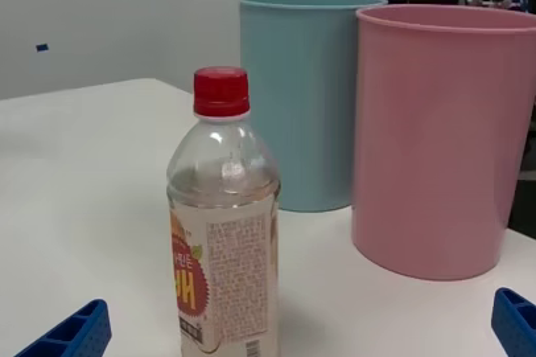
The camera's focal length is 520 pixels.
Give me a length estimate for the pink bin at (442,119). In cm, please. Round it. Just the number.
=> 26
